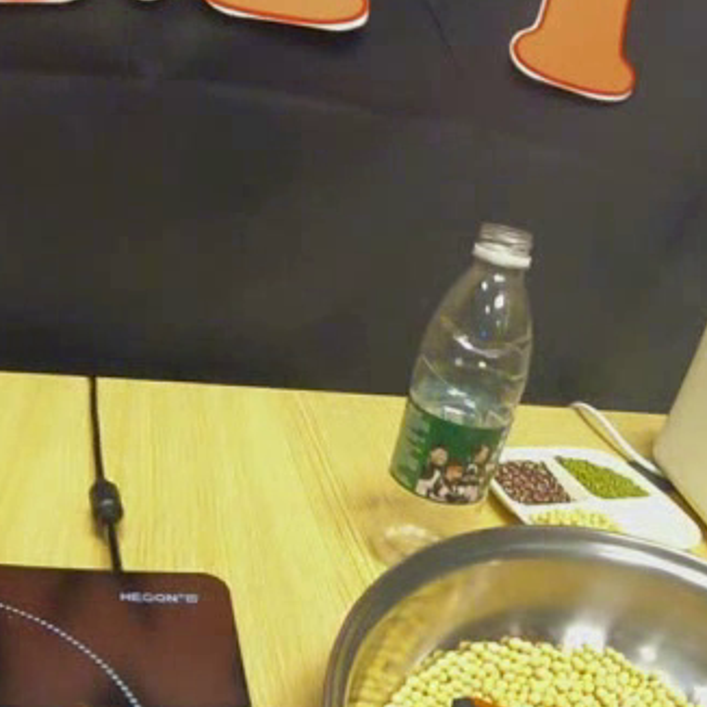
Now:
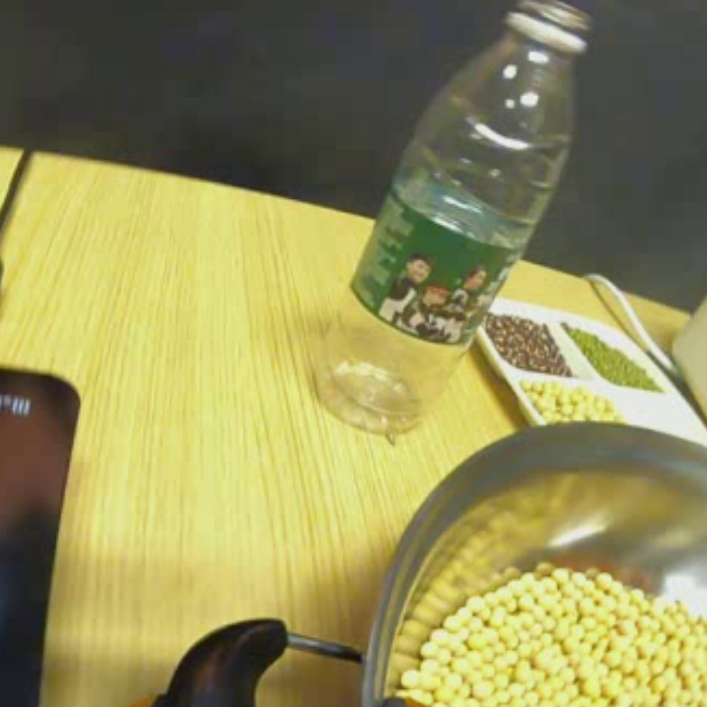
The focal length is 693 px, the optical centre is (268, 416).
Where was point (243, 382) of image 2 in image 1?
[325, 553]
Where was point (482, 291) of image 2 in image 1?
[488, 461]
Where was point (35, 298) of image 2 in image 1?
[146, 510]
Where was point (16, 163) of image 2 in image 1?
[85, 390]
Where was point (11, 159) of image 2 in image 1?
[80, 386]
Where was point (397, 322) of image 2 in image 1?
[430, 495]
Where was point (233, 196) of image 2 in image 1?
[270, 393]
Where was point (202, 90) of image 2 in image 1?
[224, 302]
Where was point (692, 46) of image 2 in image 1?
[621, 176]
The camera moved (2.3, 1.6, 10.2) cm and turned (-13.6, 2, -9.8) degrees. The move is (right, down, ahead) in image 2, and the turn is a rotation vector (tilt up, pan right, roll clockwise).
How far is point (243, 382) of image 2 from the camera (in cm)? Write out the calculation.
Match in image 1: (325, 553)
Lens distortion: too large to triangulate
Depth ≈ 32.0 cm
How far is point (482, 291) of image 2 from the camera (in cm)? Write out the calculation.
Match in image 1: (488, 461)
Lens distortion: too large to triangulate
Depth ≈ 26.2 cm
